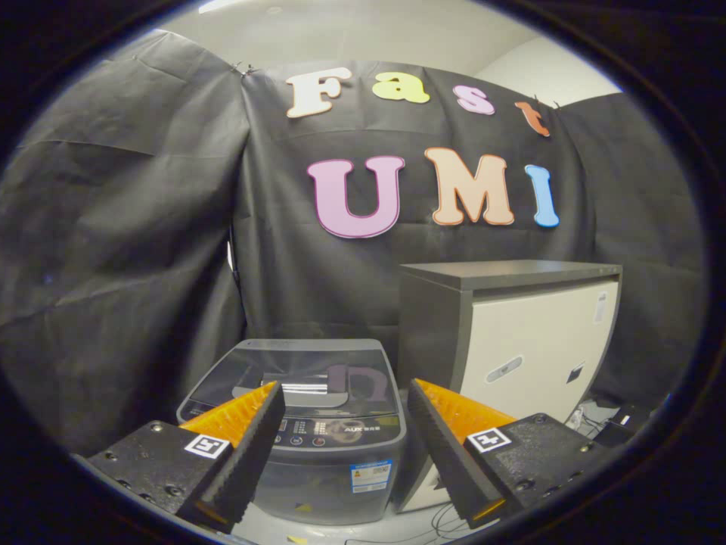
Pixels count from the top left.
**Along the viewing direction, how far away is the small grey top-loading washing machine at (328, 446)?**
That's 22.8 cm.

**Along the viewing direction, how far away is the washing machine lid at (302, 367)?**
That's 44.8 cm.

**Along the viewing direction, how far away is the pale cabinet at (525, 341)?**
That's 24.1 cm.

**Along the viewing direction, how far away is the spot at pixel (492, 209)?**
That's 73.1 cm.

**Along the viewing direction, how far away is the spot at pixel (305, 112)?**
That's 69.8 cm.

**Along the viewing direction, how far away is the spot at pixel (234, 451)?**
That's 5.8 cm.

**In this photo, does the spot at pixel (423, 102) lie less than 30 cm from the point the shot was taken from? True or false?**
False

